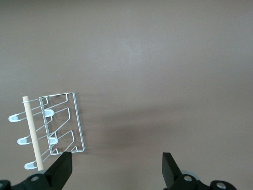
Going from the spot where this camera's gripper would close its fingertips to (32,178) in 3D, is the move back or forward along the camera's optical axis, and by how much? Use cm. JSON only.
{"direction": "back", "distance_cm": 6.2}

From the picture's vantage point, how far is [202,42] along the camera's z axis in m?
0.520

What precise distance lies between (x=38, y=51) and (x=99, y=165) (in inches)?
18.92

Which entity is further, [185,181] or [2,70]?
[2,70]

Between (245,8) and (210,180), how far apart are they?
2.032 ft

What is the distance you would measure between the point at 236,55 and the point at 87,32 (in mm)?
520

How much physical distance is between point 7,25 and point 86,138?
49.0cm

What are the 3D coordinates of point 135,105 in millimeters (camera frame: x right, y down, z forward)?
(29, 33, 557)

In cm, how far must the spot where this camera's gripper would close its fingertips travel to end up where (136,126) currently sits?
40.8

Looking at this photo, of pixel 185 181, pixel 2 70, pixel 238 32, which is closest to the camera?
pixel 185 181

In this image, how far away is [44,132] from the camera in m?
0.579

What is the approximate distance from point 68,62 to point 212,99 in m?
0.531

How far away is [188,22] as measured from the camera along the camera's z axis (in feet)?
1.684

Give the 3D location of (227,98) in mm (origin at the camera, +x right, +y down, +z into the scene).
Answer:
(355, 7, 543)

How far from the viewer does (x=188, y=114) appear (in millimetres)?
555

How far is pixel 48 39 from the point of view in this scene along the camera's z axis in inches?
21.14

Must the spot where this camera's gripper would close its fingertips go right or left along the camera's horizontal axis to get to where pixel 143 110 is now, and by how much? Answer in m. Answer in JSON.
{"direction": "right", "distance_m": 0.067}

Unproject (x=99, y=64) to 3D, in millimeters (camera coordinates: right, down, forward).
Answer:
(-99, -116, 542)

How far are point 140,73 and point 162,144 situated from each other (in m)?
0.277

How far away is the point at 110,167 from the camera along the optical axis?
59.2 cm

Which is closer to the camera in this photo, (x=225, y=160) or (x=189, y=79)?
(x=189, y=79)

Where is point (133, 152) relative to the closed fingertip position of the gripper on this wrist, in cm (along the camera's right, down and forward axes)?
(3.2, 14.9, 41.6)

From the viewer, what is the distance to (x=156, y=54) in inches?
20.91

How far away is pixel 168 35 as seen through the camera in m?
0.521

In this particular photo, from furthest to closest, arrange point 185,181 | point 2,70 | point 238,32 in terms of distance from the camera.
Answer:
point 2,70, point 238,32, point 185,181

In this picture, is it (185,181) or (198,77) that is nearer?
(185,181)

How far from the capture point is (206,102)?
54.7 cm
